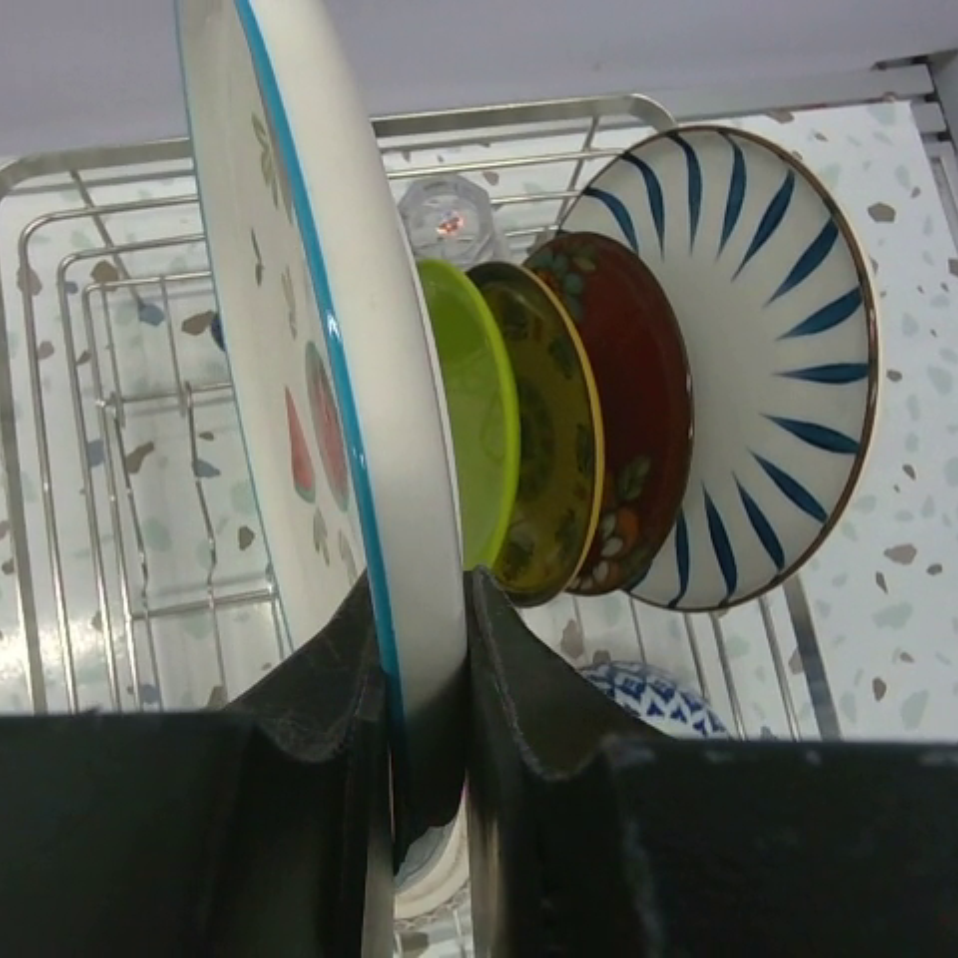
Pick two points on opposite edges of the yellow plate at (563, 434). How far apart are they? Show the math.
True size ≈ 12.9 cm
Opposite edges: (529, 274), (555, 592)
Apparent size = √((555 - 529)² + (592 - 274)²) = 319 px
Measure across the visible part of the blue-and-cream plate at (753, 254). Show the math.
True size ≈ 18.4 cm
Opposite edges: (694, 127), (778, 584)
Apparent size = √((778 - 694)² + (584 - 127)²) = 465 px
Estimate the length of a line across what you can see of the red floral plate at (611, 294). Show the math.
True size ≈ 14.2 cm
Opposite edges: (596, 233), (642, 573)
Apparent size = √((642 - 596)² + (573 - 233)²) = 343 px
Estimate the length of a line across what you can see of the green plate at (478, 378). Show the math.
True size ≈ 10.9 cm
Opposite edges: (458, 271), (500, 545)
Apparent size = √((500 - 458)² + (545 - 271)²) = 277 px
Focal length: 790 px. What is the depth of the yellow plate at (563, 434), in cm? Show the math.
Depth = focal length · true size / apparent size = 790 · 12.9 / 319 = 31.9 cm
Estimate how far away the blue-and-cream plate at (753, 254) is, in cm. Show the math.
Depth = focal length · true size / apparent size = 790 · 18.4 / 465 = 31.3 cm
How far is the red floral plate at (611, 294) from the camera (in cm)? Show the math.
Depth = focal length · true size / apparent size = 790 · 14.2 / 343 = 32.7 cm
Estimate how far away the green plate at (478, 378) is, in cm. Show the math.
Depth = focal length · true size / apparent size = 790 · 10.9 / 277 = 31.1 cm
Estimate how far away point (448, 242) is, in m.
0.36
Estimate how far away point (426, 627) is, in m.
0.09
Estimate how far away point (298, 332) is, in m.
0.22
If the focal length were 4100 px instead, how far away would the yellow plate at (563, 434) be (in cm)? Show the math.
Depth = focal length · true size / apparent size = 4100 · 12.9 / 319 = 165.8 cm
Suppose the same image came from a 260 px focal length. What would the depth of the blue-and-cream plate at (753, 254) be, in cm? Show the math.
Depth = focal length · true size / apparent size = 260 · 18.4 / 465 = 10.3 cm
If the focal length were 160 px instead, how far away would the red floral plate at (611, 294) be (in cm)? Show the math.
Depth = focal length · true size / apparent size = 160 · 14.2 / 343 = 6.6 cm
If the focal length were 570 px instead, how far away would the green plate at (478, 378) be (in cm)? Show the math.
Depth = focal length · true size / apparent size = 570 · 10.9 / 277 = 22.4 cm
